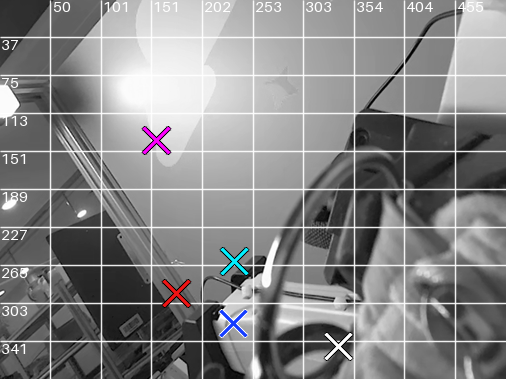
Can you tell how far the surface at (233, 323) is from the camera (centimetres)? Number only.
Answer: 41.9
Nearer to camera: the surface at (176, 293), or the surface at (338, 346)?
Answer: surface at (338, 346)
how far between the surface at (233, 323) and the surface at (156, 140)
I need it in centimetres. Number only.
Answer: 50.4
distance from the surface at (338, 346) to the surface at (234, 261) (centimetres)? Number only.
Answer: 73.7
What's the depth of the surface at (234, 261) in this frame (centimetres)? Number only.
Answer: 82.4
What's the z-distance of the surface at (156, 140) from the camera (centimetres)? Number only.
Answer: 85.5
